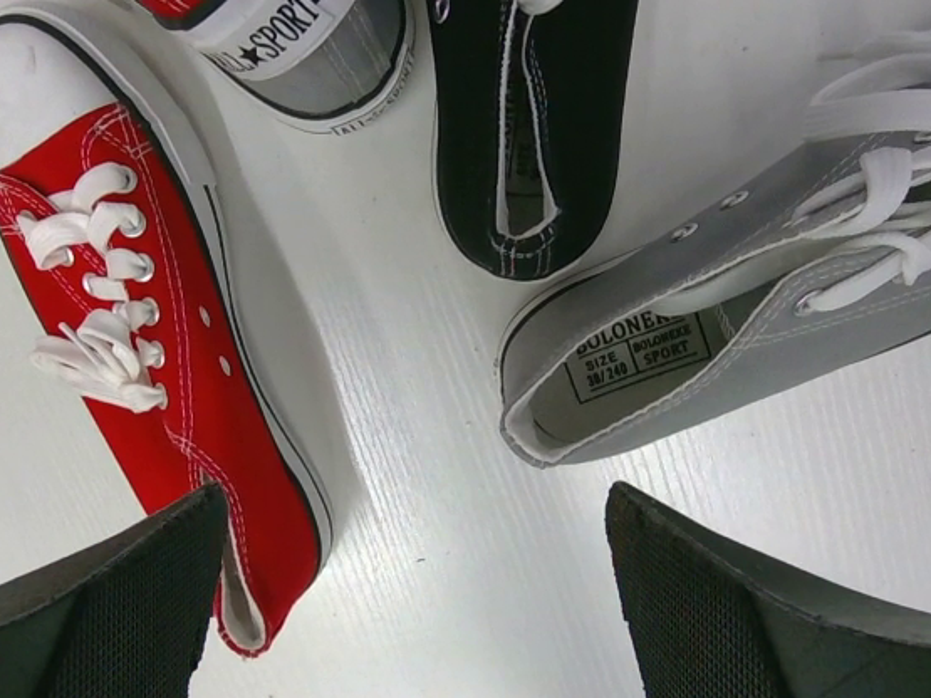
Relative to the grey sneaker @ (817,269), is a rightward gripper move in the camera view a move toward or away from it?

toward

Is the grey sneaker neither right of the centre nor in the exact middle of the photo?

no

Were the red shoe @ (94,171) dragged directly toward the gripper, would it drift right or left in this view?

right

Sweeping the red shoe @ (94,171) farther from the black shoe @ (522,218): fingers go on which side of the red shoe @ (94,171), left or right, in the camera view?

right

